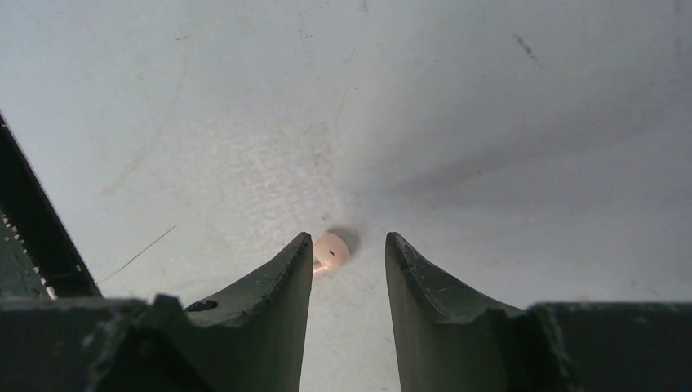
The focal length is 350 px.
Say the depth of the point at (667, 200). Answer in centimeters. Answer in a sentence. The camera sees the point at (667, 200) at a depth of 14.5 cm.
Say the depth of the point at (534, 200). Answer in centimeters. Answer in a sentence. The camera sees the point at (534, 200) at a depth of 15.4 cm.
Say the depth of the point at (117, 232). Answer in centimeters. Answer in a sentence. The camera sees the point at (117, 232) at a depth of 20.1 cm.
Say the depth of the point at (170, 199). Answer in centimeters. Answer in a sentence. The camera sees the point at (170, 199) at a depth of 18.7 cm.
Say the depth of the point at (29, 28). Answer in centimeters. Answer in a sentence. The camera sees the point at (29, 28) at a depth of 17.0 cm.
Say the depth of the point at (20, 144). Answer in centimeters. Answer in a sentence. The camera sees the point at (20, 144) at a depth of 19.3 cm.
